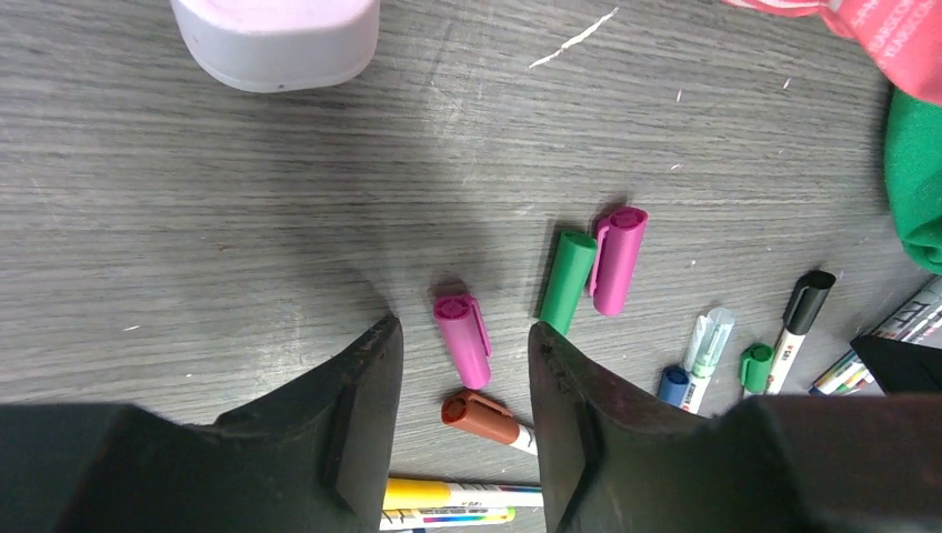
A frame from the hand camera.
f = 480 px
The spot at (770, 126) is 0 mm above the tabletop.
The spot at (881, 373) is 26 mm above the tabletop.
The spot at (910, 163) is 15 mm above the tabletop.
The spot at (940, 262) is 26 mm above the tabletop.
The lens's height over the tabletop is 104 mm.
